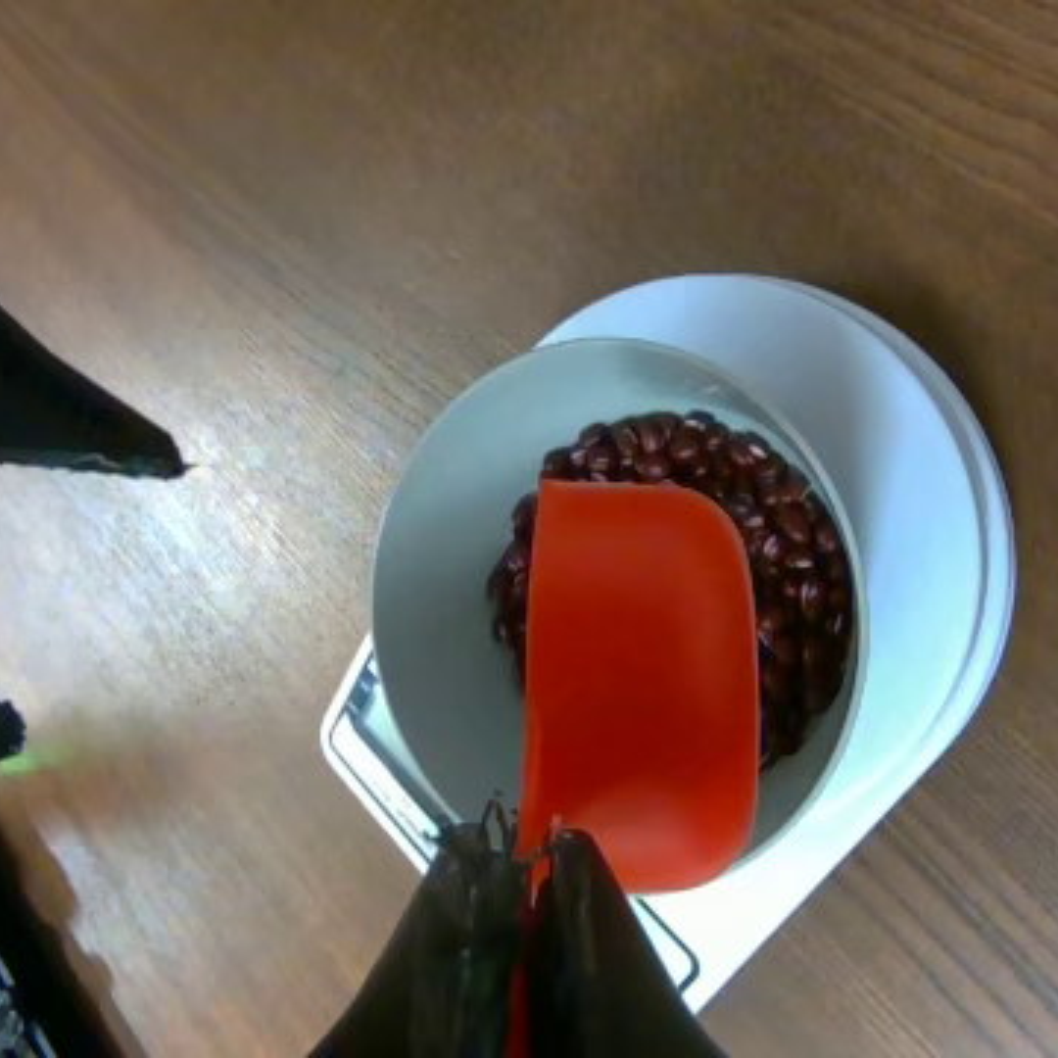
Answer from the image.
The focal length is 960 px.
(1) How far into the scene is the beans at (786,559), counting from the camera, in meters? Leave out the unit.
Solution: 0.219
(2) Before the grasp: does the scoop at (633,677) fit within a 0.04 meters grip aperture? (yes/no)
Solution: yes
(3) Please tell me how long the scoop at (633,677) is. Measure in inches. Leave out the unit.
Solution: 2.0
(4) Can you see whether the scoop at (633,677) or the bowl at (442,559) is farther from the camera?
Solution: bowl
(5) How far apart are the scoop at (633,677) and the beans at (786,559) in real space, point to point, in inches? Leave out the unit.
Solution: 4.5
